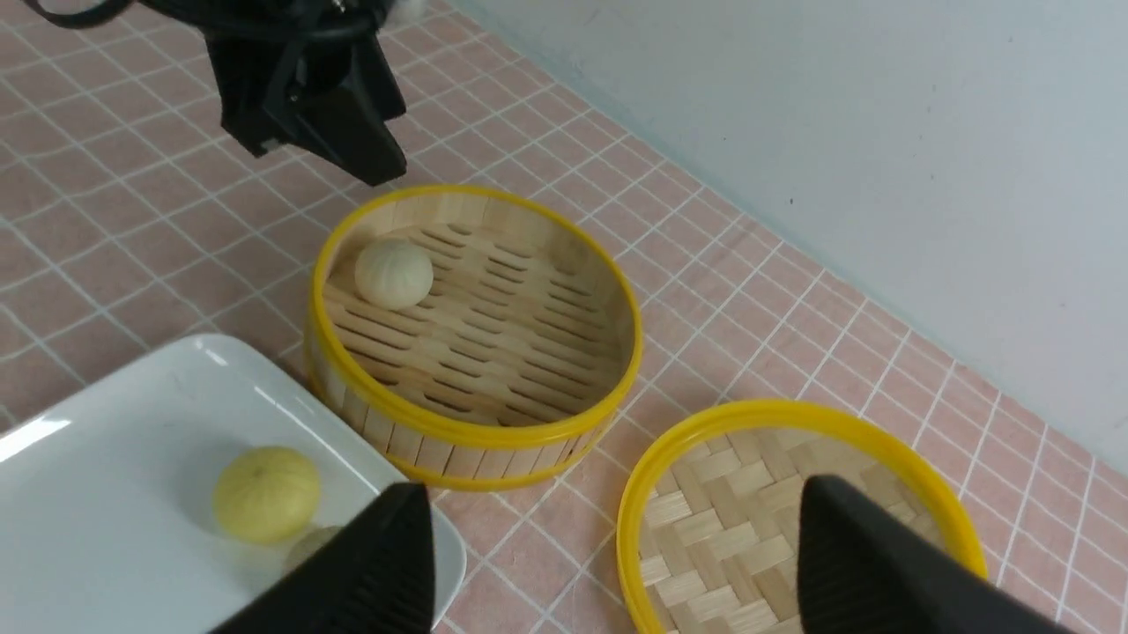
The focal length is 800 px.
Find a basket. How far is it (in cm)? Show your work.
Location: (476, 379)
Edge pixels: (342, 224), (597, 441)
Size in pixels = √((597 - 342)² + (441 - 224)²) = 335 px
True size ≈ 22.6 cm
Depth = focal length · true size / size in pixels = 800 · 22.6 / 335 = 54.0 cm
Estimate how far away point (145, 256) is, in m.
0.55
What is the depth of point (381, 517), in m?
0.10
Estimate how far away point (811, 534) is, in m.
0.11
